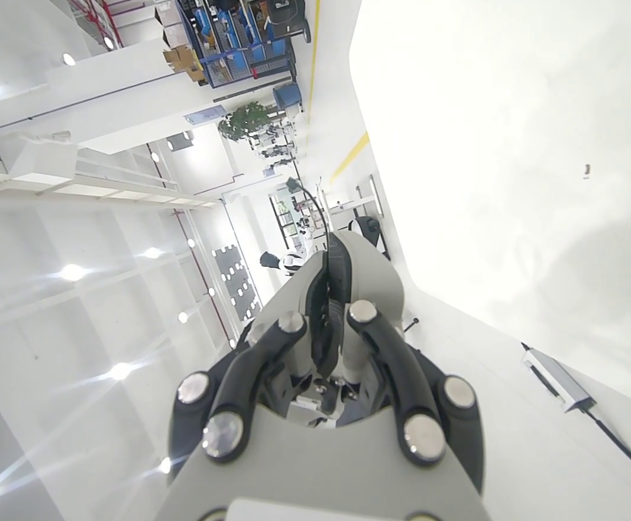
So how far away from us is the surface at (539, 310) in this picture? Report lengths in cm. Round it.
30 cm, roughly.
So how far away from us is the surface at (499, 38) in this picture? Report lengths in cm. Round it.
23 cm, roughly.
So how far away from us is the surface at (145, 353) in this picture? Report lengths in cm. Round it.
580 cm, roughly.
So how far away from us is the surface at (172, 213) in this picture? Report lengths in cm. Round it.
820 cm, roughly.
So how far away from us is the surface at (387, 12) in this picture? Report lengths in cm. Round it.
39 cm, roughly.
